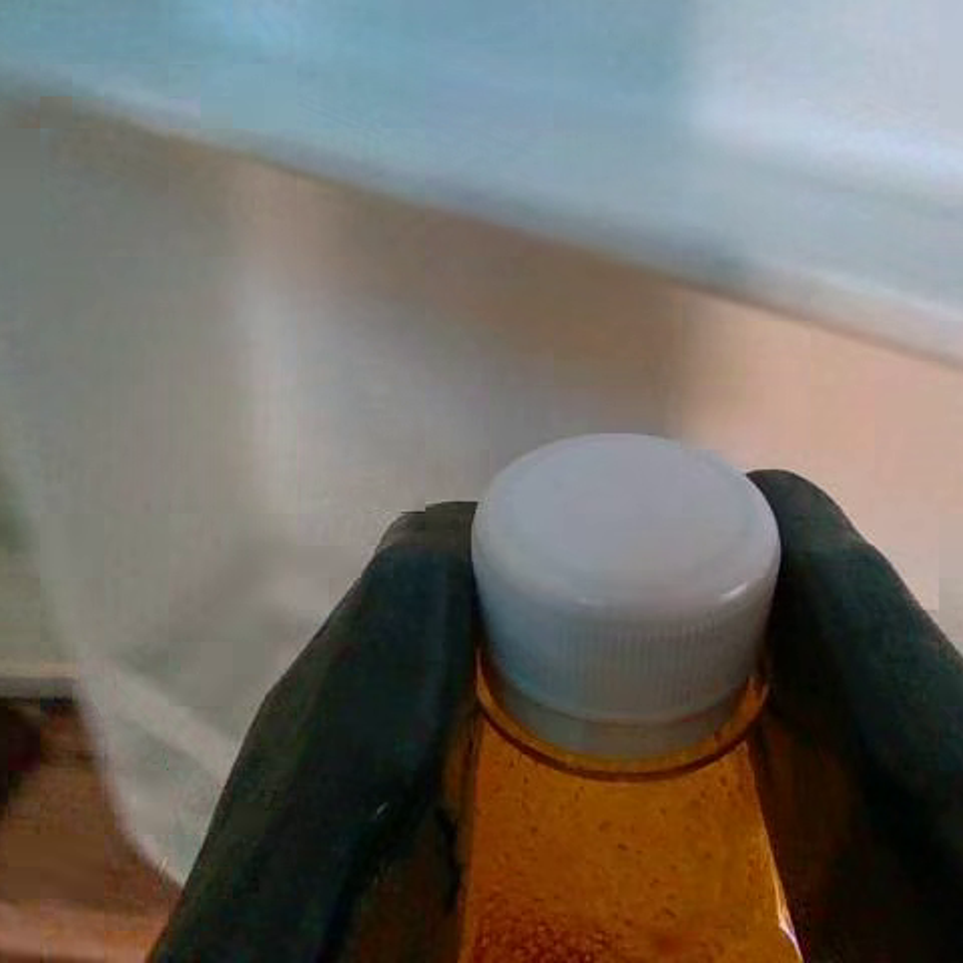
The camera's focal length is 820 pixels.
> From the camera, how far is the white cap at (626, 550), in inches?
~2.8 inches
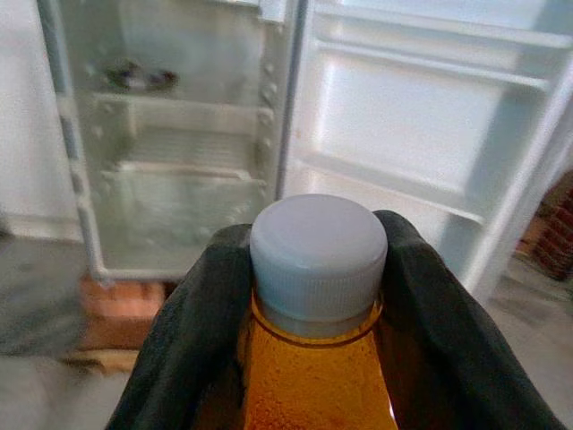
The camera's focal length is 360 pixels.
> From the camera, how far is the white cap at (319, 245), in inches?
~2.8 inches
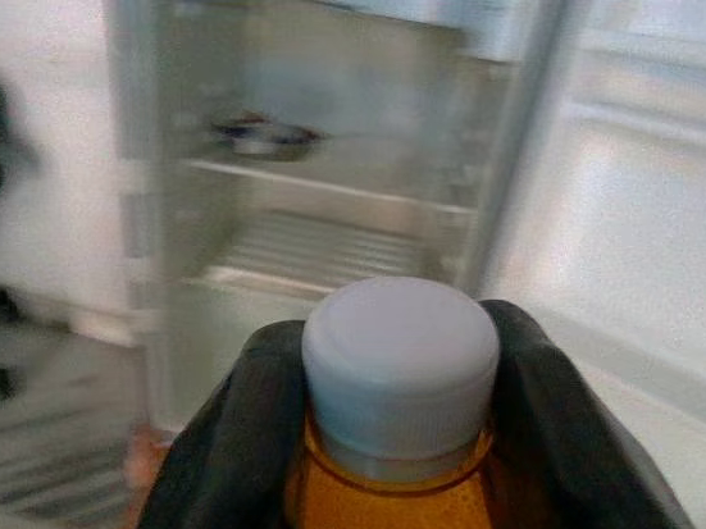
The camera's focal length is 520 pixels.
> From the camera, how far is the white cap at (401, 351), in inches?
~2.7 inches
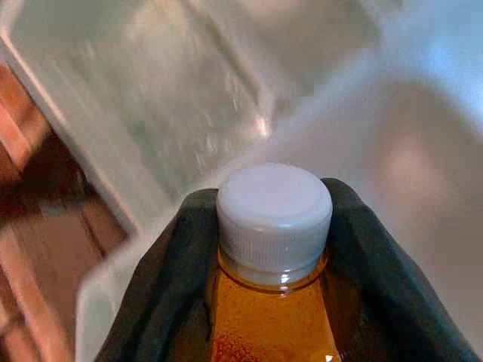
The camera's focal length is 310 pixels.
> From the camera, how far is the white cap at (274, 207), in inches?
~2.7 inches
